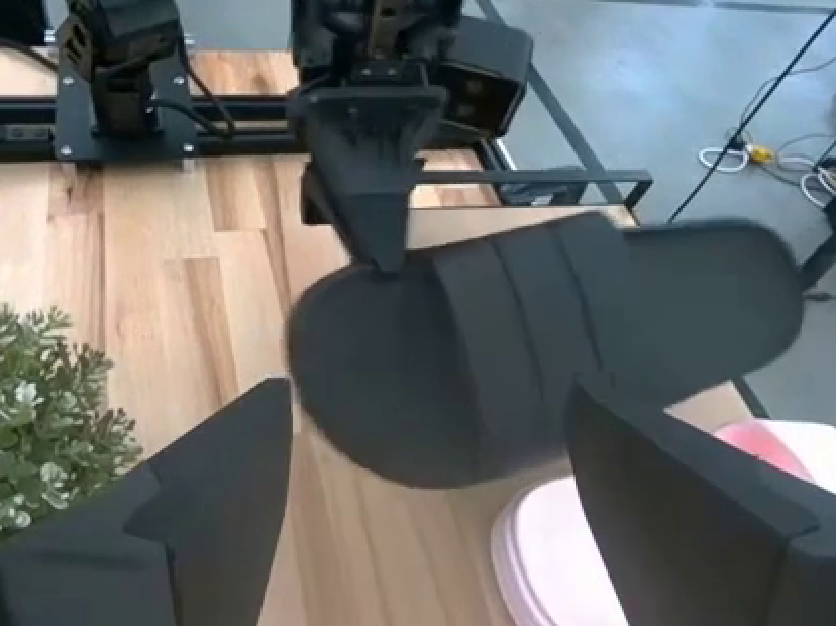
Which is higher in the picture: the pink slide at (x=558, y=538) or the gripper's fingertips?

The gripper's fingertips

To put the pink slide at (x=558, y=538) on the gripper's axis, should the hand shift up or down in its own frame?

Down

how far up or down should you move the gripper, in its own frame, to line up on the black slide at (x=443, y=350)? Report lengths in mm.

Down by 63 mm

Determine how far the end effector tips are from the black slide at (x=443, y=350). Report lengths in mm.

Approx. 160 mm

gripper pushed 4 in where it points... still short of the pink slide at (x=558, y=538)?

Yep

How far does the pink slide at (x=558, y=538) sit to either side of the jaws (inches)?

Right by 3.5 in

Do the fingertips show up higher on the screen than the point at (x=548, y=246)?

Nope

